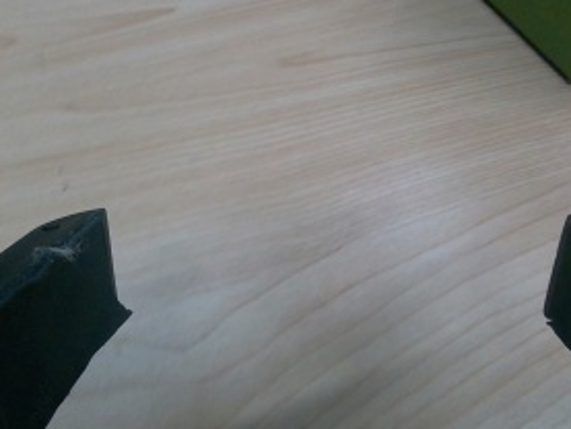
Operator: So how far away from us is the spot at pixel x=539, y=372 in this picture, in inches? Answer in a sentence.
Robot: Along the camera's viewing axis, the spot at pixel x=539, y=372 is 5.1 in out.
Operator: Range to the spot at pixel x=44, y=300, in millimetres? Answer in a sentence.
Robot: The estimated depth of the spot at pixel x=44, y=300 from the camera is 73 mm.
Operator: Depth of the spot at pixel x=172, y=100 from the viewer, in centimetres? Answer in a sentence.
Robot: Relative to the camera, the spot at pixel x=172, y=100 sits at a depth of 18.4 cm.
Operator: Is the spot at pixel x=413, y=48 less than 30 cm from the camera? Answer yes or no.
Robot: yes
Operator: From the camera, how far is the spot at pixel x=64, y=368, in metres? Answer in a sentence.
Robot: The depth of the spot at pixel x=64, y=368 is 0.079 m.
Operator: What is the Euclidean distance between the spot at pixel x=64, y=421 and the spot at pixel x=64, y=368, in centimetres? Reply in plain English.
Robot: Straight-line distance, the spot at pixel x=64, y=421 to the spot at pixel x=64, y=368: 5.4 cm.
